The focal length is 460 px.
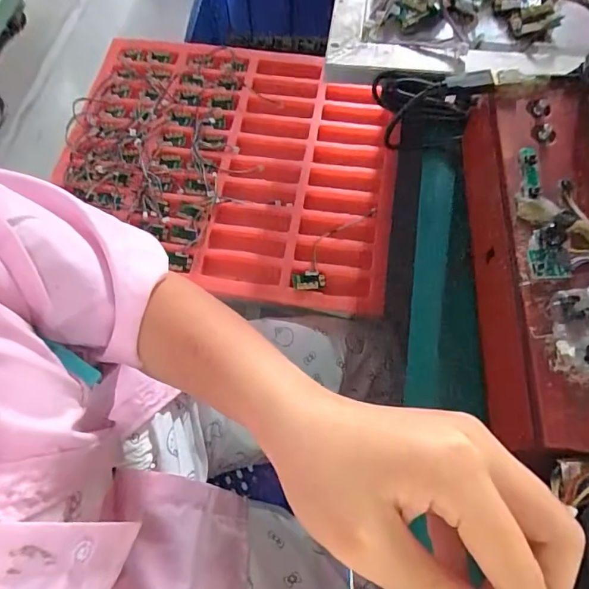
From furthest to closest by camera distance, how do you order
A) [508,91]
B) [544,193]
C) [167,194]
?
[167,194], [508,91], [544,193]

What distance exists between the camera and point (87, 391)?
11.26 inches

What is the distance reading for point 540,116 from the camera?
0.306 meters

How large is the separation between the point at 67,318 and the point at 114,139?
488 mm

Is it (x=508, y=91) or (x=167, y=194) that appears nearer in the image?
(x=508, y=91)

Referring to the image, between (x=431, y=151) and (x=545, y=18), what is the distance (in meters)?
0.170

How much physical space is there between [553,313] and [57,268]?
28.2 centimetres

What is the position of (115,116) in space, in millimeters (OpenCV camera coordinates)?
(-270, -269, 691)

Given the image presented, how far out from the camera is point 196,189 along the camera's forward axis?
2.126 ft

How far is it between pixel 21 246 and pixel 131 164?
44.1 cm

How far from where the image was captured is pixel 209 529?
0.436 m

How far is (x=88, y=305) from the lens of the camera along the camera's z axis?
0.279 metres

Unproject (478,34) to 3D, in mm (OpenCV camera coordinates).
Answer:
(171, -243, 427)

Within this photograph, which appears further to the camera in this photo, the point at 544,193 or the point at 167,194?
the point at 167,194

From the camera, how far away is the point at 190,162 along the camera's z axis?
661 mm

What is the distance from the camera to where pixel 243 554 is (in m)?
0.446

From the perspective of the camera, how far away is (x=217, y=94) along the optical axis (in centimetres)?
70.7

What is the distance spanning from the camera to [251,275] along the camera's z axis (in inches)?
23.80

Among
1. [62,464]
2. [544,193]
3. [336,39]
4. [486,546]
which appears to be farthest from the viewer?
[336,39]

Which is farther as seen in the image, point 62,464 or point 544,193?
point 544,193

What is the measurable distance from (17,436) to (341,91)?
650mm

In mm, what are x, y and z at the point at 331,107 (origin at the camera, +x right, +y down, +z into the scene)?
(57, -287, 702)

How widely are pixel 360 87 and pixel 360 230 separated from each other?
0.795 feet
